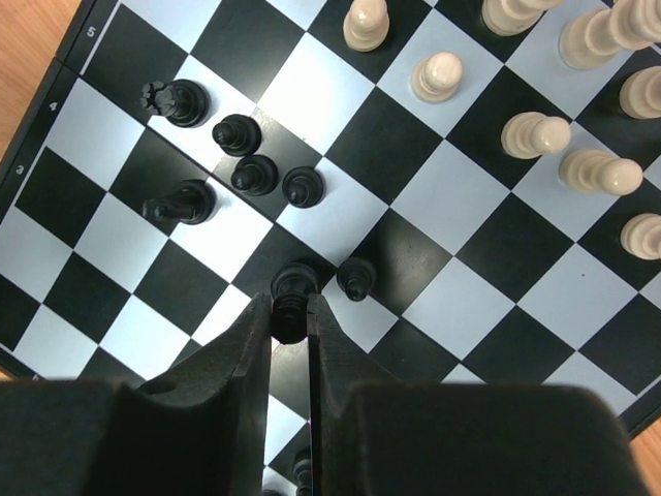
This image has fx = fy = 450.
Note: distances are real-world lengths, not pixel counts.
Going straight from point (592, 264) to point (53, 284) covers 22.2 cm.
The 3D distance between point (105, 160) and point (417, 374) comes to 15.5 cm.
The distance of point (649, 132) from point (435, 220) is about 7.8 cm.
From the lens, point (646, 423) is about 18.7 cm away.
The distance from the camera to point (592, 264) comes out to 17.1 cm.
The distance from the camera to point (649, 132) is 15.9 cm.
